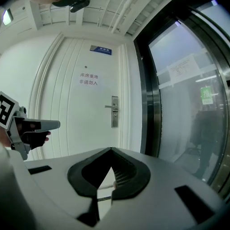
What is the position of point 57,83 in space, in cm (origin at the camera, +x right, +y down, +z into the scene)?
(-55.0, -30.6, 48.9)

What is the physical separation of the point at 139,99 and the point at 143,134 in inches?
16.52

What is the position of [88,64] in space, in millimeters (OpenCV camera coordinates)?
(-279, -552, 604)

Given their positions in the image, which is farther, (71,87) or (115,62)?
(115,62)

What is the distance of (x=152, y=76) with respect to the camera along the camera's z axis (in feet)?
2.520

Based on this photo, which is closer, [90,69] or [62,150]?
[62,150]

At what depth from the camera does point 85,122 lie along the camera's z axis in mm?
593

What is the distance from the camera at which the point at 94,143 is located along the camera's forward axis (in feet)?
2.030

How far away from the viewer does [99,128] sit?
0.643 m

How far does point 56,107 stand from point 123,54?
1006mm

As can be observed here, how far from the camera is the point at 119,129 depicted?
0.719 m

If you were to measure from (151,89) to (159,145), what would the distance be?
0.686 meters

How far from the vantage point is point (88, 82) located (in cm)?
60.7

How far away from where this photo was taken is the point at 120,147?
69.5 cm

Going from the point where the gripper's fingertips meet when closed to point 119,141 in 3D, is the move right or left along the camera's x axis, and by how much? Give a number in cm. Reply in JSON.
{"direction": "right", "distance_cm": 6.1}

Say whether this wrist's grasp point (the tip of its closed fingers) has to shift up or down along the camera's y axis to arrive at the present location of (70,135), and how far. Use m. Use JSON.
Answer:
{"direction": "down", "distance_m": 0.141}

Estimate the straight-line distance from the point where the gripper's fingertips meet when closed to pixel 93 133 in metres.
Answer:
0.563

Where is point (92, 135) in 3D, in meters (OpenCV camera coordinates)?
(-0.216, 0.197, 0.614)

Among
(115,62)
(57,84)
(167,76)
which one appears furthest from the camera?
(115,62)

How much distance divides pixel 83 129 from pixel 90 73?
1.872 ft

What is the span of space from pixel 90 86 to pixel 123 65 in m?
0.496

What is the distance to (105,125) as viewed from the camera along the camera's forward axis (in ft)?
2.192

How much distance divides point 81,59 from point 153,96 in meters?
0.957

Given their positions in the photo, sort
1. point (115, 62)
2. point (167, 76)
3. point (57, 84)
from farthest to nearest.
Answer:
point (115, 62) > point (167, 76) > point (57, 84)

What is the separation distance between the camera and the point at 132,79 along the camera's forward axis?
2.515 feet

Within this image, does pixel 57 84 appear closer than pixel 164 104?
Yes

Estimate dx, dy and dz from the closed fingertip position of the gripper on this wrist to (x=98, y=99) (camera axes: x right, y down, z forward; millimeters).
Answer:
(-148, -201, 541)
